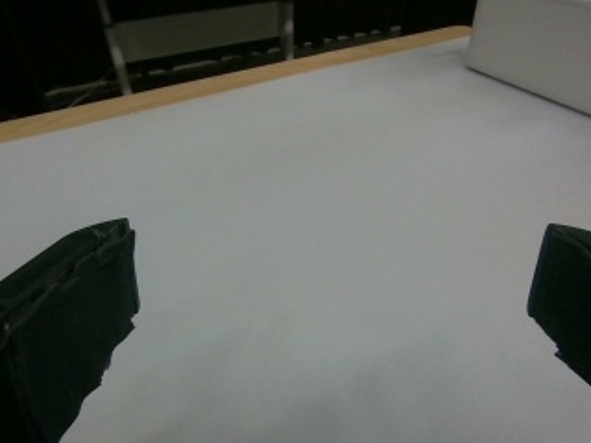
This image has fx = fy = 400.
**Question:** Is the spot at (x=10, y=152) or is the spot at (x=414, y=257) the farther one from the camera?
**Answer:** Depth comparison of the spot at (x=10, y=152) and the spot at (x=414, y=257): the farther is the spot at (x=10, y=152).

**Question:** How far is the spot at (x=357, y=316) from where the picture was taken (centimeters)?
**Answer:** The distance from the camera to the spot at (x=357, y=316) comes out to 21.1 centimeters.

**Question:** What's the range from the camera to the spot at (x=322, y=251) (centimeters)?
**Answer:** Seen from the camera, the spot at (x=322, y=251) lies at a depth of 24.8 centimeters.

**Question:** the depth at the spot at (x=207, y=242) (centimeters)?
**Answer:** The spot at (x=207, y=242) lies at roughly 25.4 centimeters from the camera.

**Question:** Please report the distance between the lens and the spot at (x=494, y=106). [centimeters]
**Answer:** The spot at (x=494, y=106) is at a depth of 40.9 centimeters.

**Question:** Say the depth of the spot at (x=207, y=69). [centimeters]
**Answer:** The camera depth at the spot at (x=207, y=69) is 209.8 centimeters.

